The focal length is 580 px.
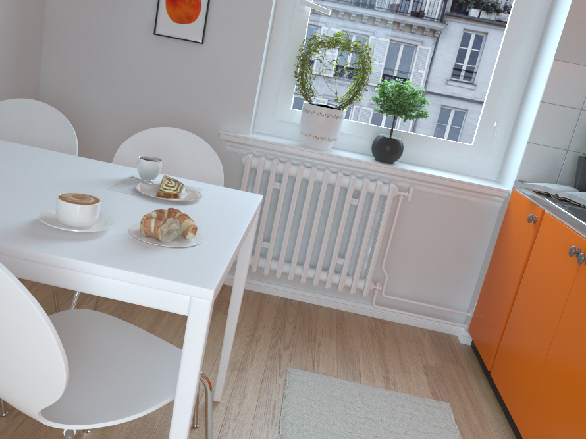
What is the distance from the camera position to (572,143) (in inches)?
108

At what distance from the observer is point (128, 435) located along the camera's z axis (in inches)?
70.8

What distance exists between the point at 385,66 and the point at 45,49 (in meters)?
1.70

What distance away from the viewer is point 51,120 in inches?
87.5

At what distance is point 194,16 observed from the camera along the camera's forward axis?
2.77m

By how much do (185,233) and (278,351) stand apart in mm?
1332

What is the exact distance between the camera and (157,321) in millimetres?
2546

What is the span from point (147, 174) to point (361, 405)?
121cm

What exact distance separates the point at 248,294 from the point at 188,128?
906mm

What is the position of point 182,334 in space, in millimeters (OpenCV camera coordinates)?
(-475, 493, 2487)

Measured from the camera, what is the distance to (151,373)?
1342mm

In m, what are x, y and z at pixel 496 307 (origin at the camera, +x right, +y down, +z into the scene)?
(0.91, 0.40, 2.68)

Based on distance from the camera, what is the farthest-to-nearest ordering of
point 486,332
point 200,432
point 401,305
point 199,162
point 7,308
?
point 401,305, point 486,332, point 199,162, point 200,432, point 7,308

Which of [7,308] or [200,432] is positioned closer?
[7,308]

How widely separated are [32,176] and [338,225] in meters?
1.66

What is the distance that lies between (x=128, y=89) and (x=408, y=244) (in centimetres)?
161

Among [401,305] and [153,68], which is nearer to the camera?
[153,68]

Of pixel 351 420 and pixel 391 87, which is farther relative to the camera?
pixel 391 87

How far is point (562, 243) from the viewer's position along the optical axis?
2.17 meters

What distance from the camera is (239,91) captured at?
2.85 meters

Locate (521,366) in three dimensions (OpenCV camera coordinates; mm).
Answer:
(874, 565, 2280)

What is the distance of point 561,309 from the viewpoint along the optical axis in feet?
6.77

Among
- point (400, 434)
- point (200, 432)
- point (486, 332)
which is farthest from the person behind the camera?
point (486, 332)
